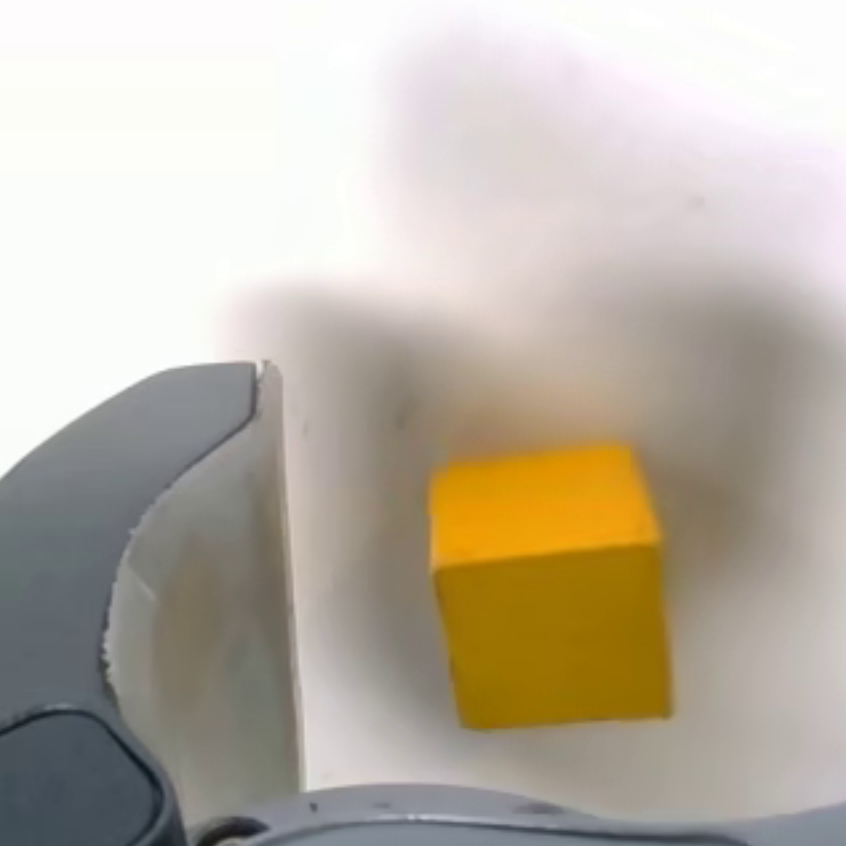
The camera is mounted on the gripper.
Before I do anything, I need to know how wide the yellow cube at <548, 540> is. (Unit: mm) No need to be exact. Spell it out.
thirty-seven millimetres

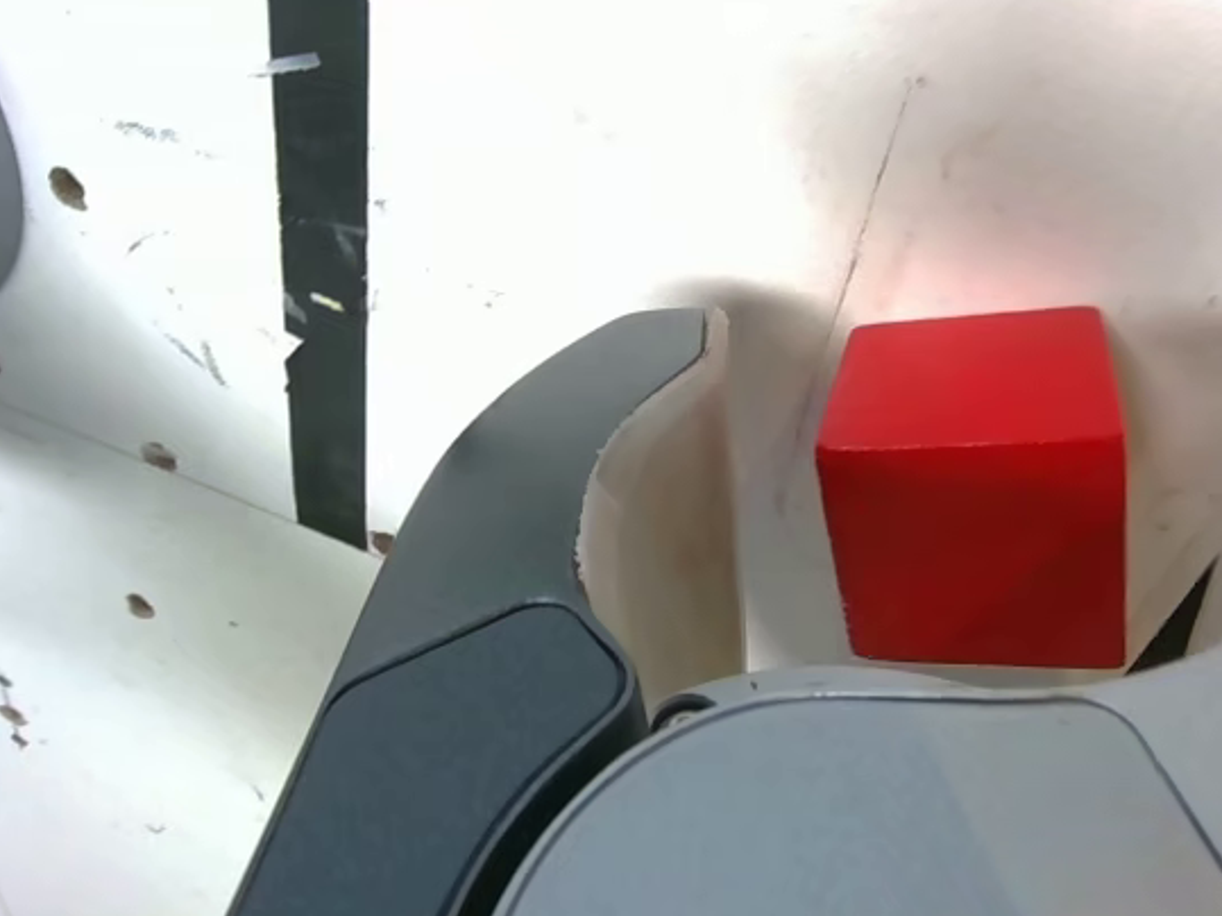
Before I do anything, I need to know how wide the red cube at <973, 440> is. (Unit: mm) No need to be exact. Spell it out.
thirty-nine millimetres

